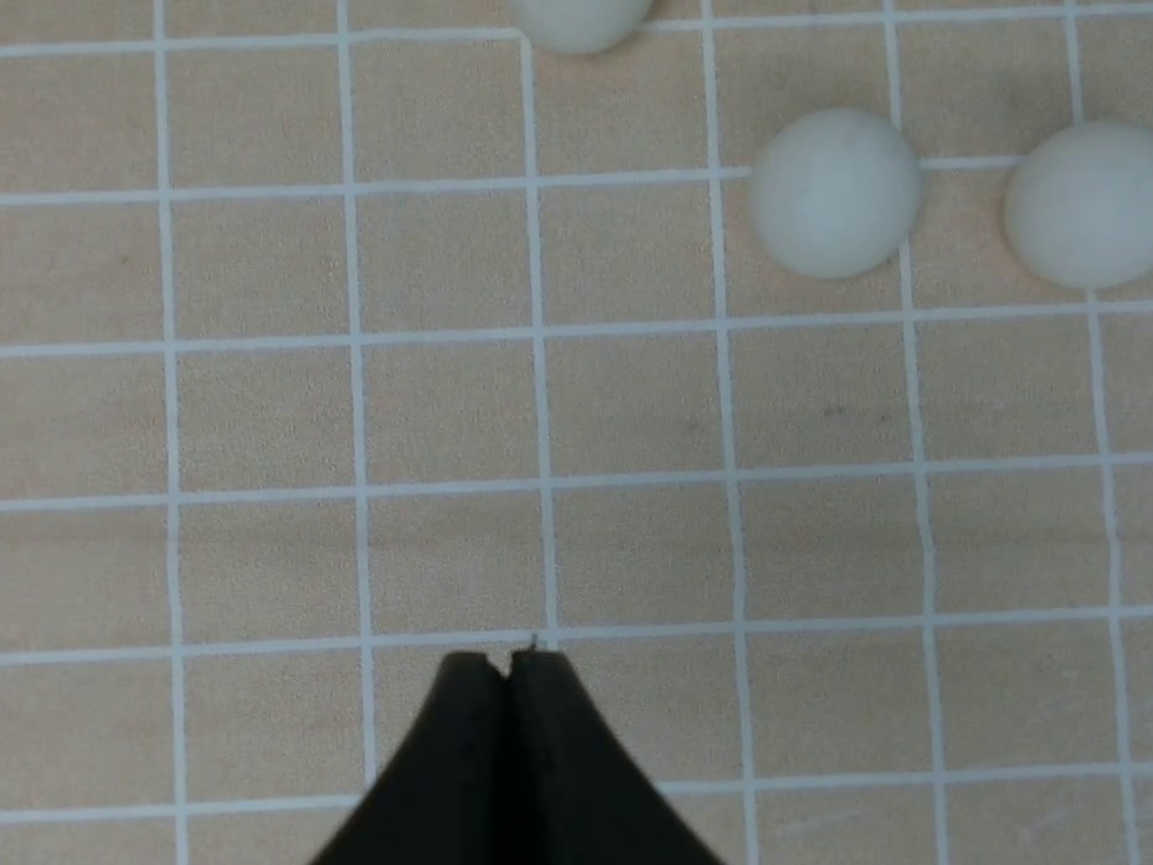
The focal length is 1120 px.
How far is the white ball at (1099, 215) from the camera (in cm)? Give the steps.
Real size ~ 3.8 cm
Edge pixels: (1099, 122), (1099, 288)
Apparent size = 288 - 122 = 166 px
Depth = focal length * real size / apparent size = 1120 * 3.8 / 166 = 25.6 cm
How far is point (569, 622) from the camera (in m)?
0.28
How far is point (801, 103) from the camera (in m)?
0.29
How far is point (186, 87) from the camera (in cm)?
29.2
